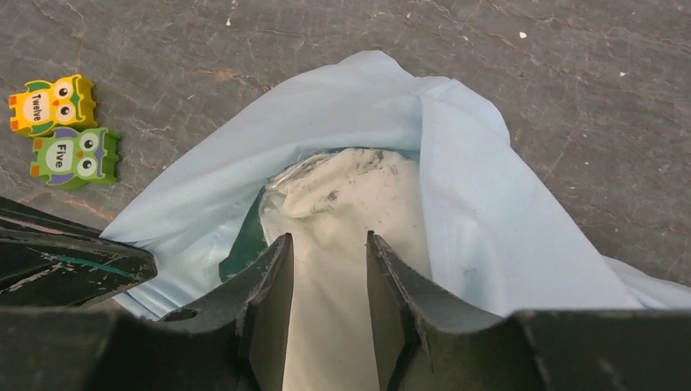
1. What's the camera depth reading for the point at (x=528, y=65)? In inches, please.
14 inches
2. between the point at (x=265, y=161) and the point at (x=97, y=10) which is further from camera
The point at (x=97, y=10)
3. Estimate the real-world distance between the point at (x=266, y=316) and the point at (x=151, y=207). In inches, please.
4 inches
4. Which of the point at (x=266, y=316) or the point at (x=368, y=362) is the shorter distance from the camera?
The point at (x=266, y=316)
